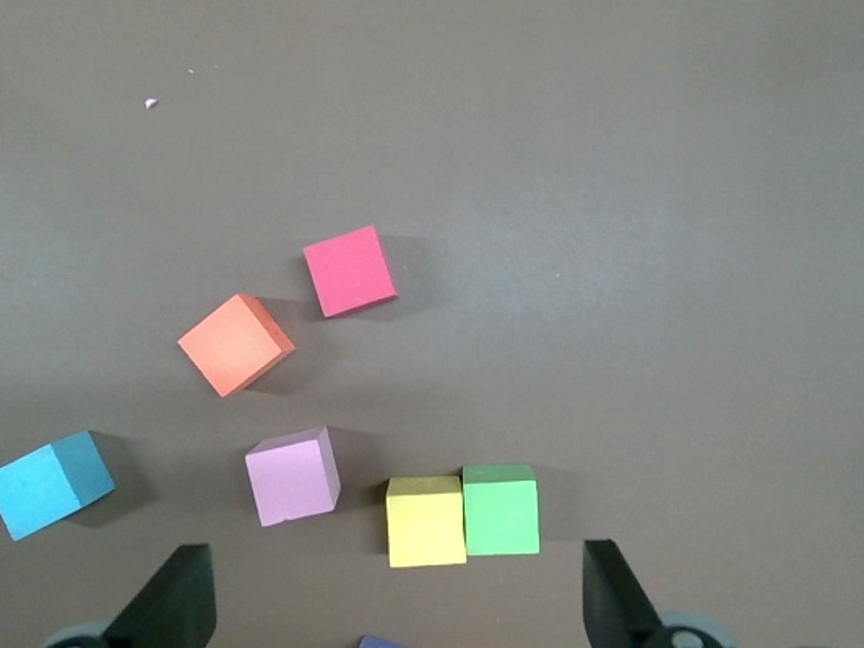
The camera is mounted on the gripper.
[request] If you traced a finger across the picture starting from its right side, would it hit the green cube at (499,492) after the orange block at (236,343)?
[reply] no
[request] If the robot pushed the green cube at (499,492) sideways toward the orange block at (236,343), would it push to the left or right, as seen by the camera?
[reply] left
